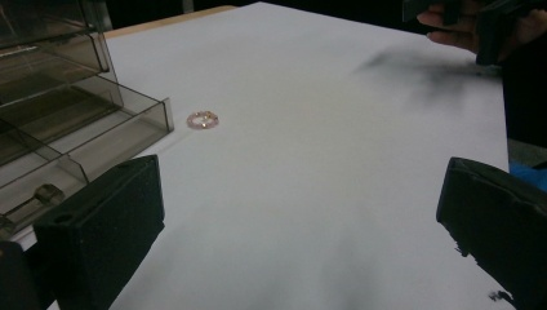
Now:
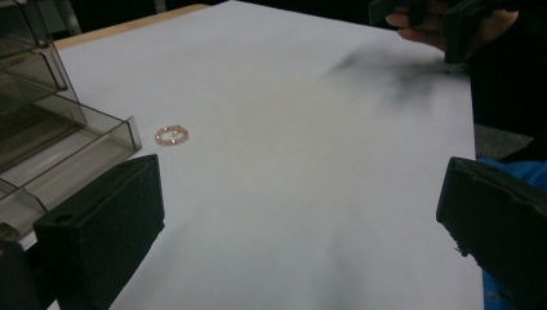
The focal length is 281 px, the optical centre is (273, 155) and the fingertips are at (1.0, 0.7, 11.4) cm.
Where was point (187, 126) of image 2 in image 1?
[217, 112]
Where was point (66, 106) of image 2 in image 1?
[106, 87]
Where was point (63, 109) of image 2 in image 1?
[103, 90]
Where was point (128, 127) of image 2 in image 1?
[163, 107]
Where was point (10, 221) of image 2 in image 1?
[56, 184]
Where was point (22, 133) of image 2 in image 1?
[65, 110]
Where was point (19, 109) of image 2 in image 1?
[62, 89]
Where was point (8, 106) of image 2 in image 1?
[50, 86]
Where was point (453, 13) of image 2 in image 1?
[489, 10]
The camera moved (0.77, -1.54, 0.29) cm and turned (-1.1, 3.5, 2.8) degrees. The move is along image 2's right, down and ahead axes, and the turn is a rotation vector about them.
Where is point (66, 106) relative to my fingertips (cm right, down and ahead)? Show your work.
In image 1: (106, 87)
Lens distortion: small
Corrected for the turn = (106, 87) rotated by (1.1, -3.5, -2.8) degrees = (78, 87)
Disparity in y = 87 - 106 = -19 px
Pixels from centre = 87 - 155 = -68 px
Depth = (focal length · move down - pixels from centre · move ahead) / disparity = (281 · (-1.54) - (-68) · 0.29) / (-19) = (-432.74 - (-19.72)) / (-19) = -413.02 / (-19) = 21.7 cm
Right of the camera ≈ -16.2 cm
Down from the camera ≈ -3.8 cm
From the fingertips = (right, down, depth) - fingertips = (-16.2, -3.8, 21.7) - (1.0, 0.7, 11.4) = (-17.2, -4.5, 10.3) cm
Between the fingers? no
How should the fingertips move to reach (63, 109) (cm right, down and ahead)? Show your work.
In image 1: (103, 90)
Lens distortion: small
Corrected for the turn = (103, 90) rotated by (1.1, -3.5, -2.8) degrees = (74, 91)
Disparity in y = 91 - 109 = -18 px
Pixels from centre = 91 - 155 = -64 px
Depth = (focal length · move down - pixels from centre · move ahead) / disparity = (281 · (-1.54) - (-64) · 0.29) / (-18) = (-432.74 - (-18.56)) / (-18) = -414.18 / (-18) = 23.0 cm
Right of the camera ≈ -17.4 cm
Down from the camera ≈ -3.8 cm
From the fingertips = (right, down, depth) - fingertips = (-17.4, -3.8, 23.0) - (1.0, 0.7, 11.4) = (-18.4, -4.5, 11.6) cm
Between the fingers? no
